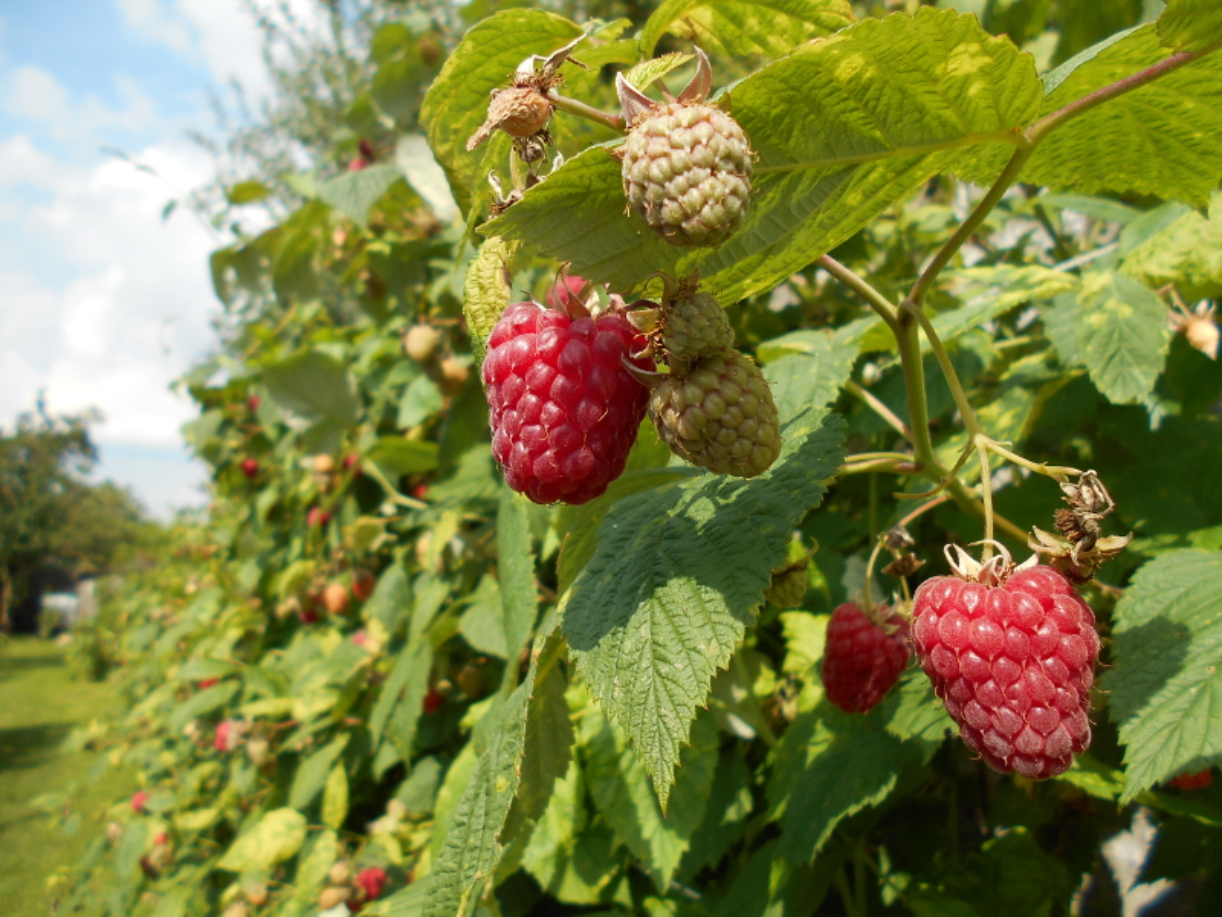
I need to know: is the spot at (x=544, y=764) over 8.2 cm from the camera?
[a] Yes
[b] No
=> [a]
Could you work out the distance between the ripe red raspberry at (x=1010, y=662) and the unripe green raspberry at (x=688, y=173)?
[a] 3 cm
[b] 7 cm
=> [b]
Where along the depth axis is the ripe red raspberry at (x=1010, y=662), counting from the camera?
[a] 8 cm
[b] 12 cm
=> [b]
